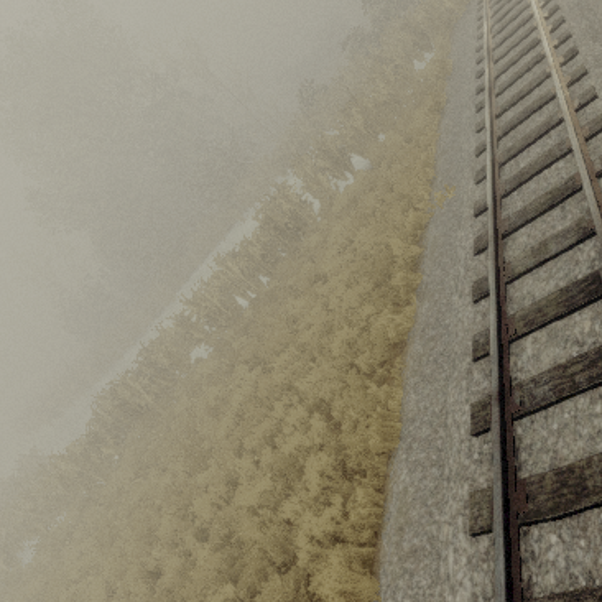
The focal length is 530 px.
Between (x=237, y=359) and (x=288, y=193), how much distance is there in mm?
7035

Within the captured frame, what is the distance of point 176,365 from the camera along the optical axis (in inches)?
765

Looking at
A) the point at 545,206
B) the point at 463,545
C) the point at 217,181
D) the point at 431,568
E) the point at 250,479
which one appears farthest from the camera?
the point at 217,181

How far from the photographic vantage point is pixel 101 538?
14897mm

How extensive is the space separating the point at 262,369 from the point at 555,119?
924cm

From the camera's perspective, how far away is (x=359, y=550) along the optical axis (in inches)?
267

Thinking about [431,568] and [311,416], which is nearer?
[431,568]

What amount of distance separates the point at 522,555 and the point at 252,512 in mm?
5924

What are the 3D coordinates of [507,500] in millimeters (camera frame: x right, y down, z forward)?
(1886, 1796, 4708)

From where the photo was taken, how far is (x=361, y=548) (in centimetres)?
671

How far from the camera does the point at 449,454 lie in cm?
592

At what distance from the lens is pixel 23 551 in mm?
25040

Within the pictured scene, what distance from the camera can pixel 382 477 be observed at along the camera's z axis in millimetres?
7436

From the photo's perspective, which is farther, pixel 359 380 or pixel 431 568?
pixel 359 380

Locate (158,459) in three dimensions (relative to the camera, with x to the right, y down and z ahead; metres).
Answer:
(-3.90, 4.45, 16.50)

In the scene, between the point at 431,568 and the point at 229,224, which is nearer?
the point at 431,568

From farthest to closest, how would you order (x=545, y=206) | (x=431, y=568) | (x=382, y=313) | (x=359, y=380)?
1. (x=382, y=313)
2. (x=359, y=380)
3. (x=545, y=206)
4. (x=431, y=568)

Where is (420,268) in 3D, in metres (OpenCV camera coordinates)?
(2.32, -0.63, 9.85)
